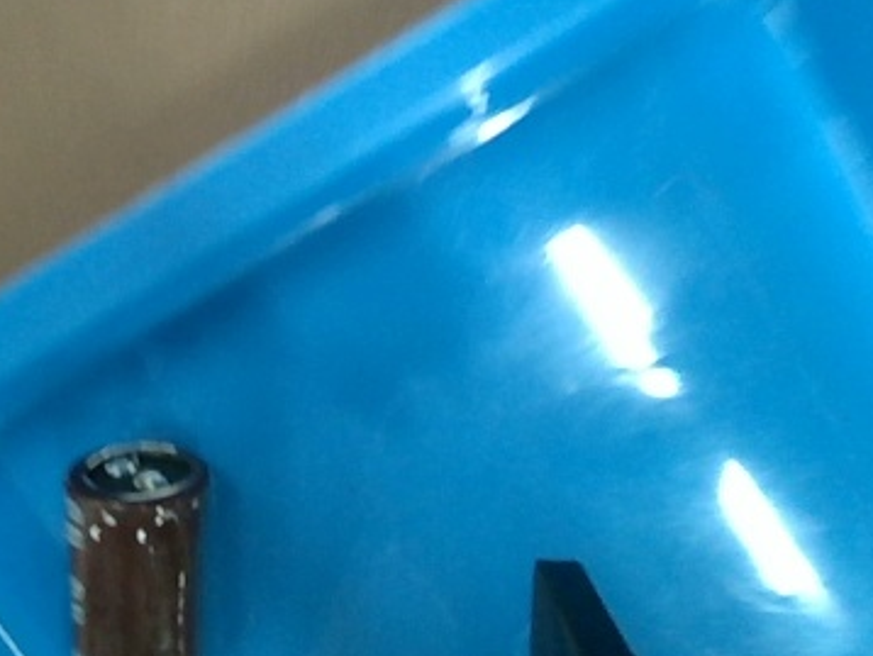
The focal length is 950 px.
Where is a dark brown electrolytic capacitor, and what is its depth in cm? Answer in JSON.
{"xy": [135, 608], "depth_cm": 18.4}
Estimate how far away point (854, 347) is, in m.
0.201
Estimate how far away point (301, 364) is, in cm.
20.4
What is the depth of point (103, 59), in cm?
19.7
